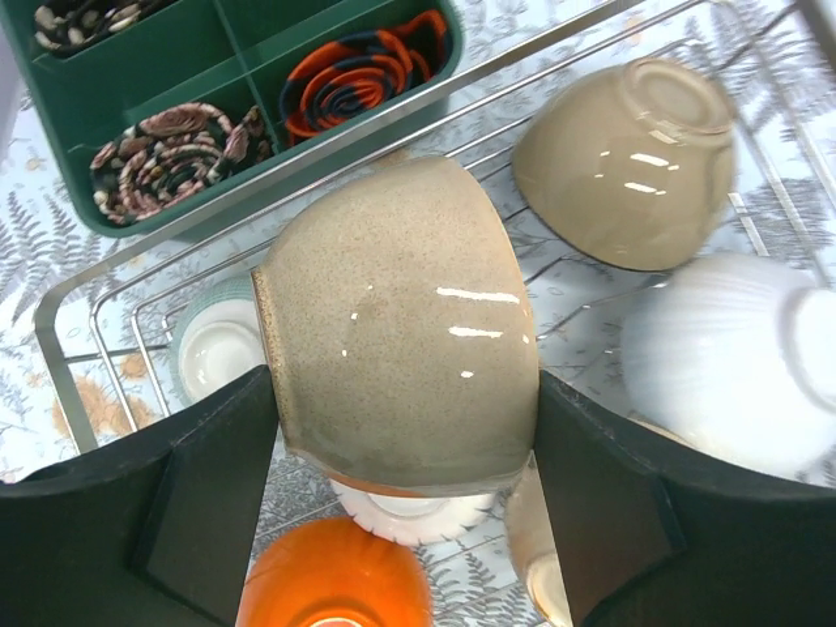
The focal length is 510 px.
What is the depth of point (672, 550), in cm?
6.8
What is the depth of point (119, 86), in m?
0.339
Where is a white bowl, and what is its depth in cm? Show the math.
Pixel: (405, 521)
Opposite edges: (347, 511), (481, 521)
Apparent size = √((481 - 347)² + (521 - 511)²) = 134 px
Actual size ≈ 7.4 cm
Distance from the camera = focal length × actual size / apparent size = 510 × 7.4 / 134 = 28.2 cm
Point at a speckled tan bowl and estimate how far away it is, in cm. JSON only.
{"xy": [393, 301], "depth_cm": 12.9}
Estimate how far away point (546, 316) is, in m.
0.339
